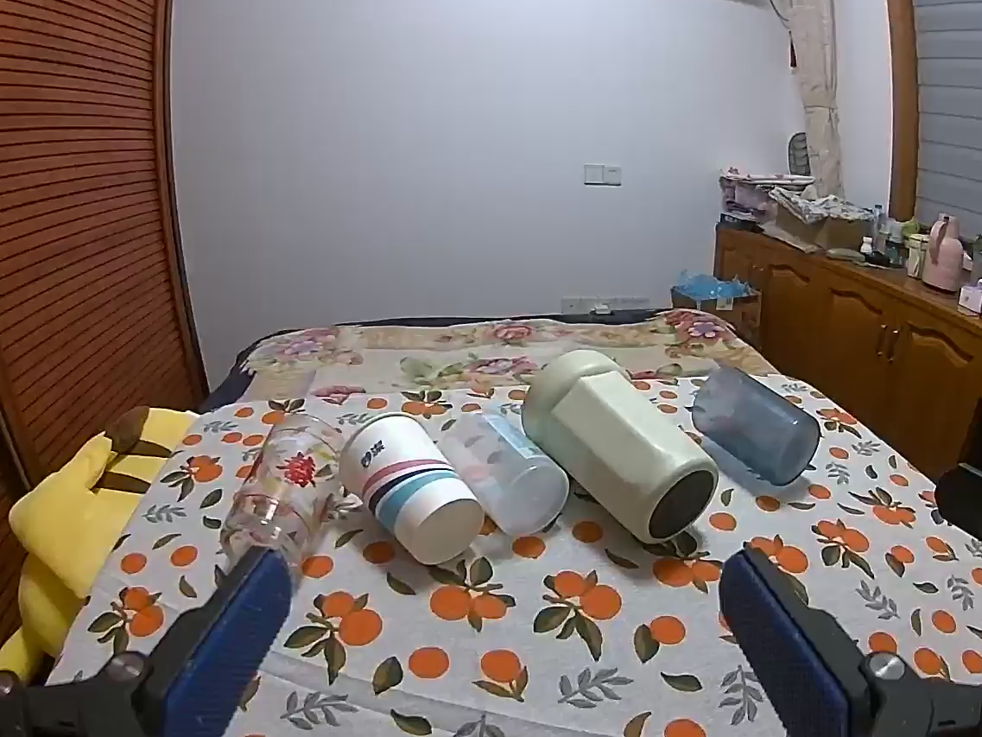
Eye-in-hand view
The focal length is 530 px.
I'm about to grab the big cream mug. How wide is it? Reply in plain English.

roughly 7.5cm

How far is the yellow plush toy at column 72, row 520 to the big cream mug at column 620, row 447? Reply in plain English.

Around 55.1cm.

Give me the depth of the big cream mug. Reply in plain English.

It's 33.0cm away.

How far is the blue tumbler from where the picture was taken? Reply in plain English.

I'd estimate 38.2cm.

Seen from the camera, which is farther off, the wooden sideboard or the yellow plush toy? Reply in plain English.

The wooden sideboard sits farther back.

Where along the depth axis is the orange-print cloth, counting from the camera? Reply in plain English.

Its depth is about 23.4cm.

